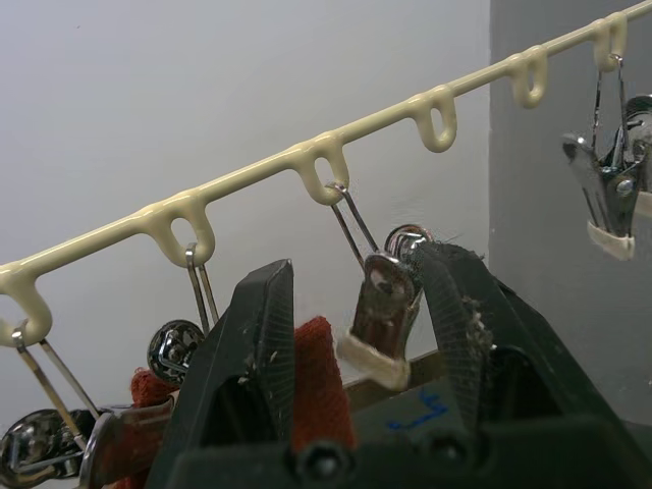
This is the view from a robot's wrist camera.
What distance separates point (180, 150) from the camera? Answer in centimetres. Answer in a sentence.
Seen from the camera, point (180, 150) lies at a depth of 72.3 centimetres.

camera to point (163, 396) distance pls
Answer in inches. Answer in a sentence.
Measured from the camera, point (163, 396) is 4.7 inches away.

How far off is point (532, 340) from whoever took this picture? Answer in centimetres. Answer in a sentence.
Point (532, 340) sits 6.7 centimetres from the camera.

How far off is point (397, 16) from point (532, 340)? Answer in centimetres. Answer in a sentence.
The distance of point (532, 340) from point (397, 16) is about 82.6 centimetres.

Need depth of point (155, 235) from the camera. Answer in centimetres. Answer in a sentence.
From the lens, point (155, 235) is about 12.8 centimetres away.

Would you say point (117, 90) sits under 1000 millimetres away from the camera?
Yep.

